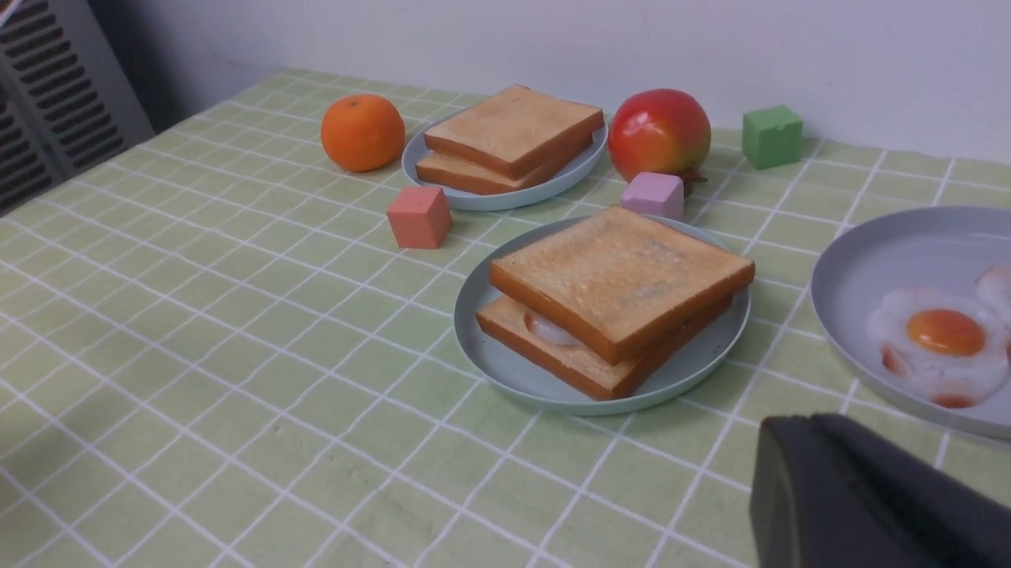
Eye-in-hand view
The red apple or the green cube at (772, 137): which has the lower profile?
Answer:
The green cube.
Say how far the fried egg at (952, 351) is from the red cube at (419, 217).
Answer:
36.1 cm.
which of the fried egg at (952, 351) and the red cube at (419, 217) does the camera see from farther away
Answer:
The red cube.
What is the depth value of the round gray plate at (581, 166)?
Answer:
59.2 cm.
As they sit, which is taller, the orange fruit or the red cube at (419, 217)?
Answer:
The orange fruit.
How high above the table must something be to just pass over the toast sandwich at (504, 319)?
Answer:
2.2 cm.
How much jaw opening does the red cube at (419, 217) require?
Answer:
5.2 cm.
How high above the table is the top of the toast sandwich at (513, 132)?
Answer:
4.2 cm.
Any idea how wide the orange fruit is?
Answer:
7.8 cm.
